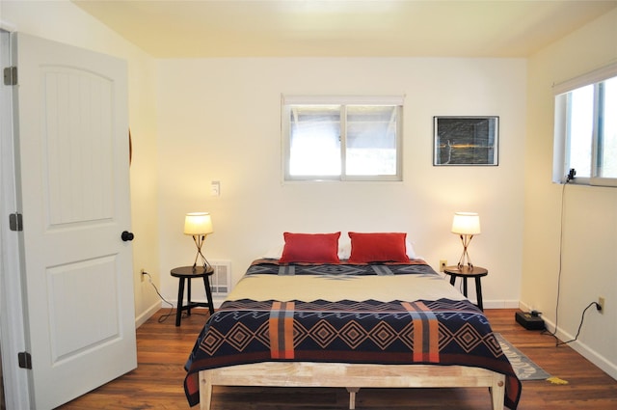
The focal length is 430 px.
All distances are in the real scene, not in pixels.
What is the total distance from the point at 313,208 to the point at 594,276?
2364mm

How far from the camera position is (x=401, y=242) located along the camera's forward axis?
151 inches

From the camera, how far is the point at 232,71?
4.21m

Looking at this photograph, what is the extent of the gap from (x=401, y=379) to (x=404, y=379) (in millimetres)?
16

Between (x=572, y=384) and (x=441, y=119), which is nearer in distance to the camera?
(x=572, y=384)

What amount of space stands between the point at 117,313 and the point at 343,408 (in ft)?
5.19

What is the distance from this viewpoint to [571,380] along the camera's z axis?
2.82 metres

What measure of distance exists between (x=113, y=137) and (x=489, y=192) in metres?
3.37

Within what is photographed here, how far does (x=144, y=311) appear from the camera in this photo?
156 inches

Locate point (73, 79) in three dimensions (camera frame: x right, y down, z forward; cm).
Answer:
(-139, -74, 256)

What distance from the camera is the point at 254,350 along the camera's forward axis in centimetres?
239

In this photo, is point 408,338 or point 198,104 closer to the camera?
point 408,338

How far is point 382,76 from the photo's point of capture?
165 inches

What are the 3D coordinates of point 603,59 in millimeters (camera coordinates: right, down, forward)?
(2069, -1019, 3027)

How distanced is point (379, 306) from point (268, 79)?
101 inches

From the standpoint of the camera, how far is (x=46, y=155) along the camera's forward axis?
242 cm

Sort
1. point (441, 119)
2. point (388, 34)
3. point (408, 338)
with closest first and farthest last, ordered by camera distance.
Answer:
point (408, 338) < point (388, 34) < point (441, 119)

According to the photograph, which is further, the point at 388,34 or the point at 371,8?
the point at 388,34

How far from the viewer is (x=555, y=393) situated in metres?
2.66

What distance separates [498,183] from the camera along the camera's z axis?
167 inches

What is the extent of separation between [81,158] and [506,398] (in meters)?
2.81

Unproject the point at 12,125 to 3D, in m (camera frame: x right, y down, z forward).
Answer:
(-1.58, -0.42, 2.30)

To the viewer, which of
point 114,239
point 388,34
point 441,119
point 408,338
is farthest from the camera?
point 441,119
